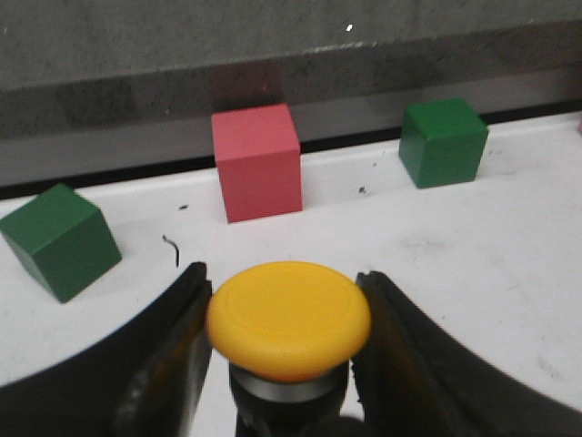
How wide do my fingers need to spread to hold the pink cube at (257,150) in inches?
Answer: About 2.3in across.
How long does the pink cube at (257,150) measure from end to end in inches?
Answer: 3.3in end to end.
camera to the pink cube at (257,150) distance pls
Use inches.
Answer: The pink cube at (257,150) sits about 12.3in away.
What's the z-distance of the green cube at (59,237) from the camera in inches?
Answer: The green cube at (59,237) sits about 10.9in away.
